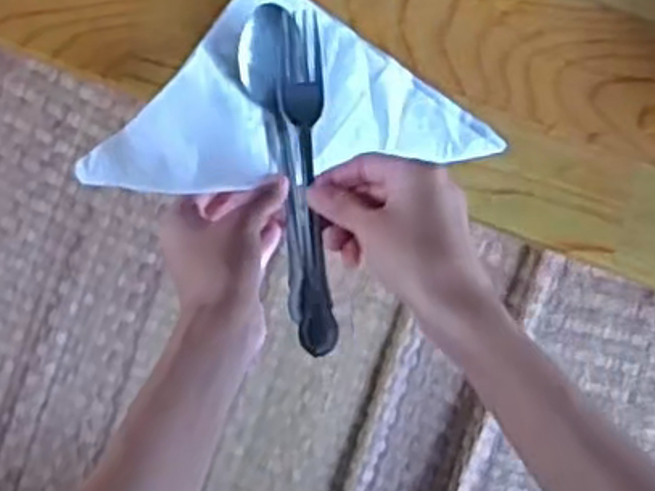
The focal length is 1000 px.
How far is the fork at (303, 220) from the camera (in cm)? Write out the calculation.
Edge pixels: (294, 21), (316, 358)
Physical size ≈ 18.5 cm
Apparent size = √((316 - 294)² + (358 - 21)²) = 338 px
Depth = focal length · physical size / apparent size = 1000 · 18.5 / 338 = 54.7 cm
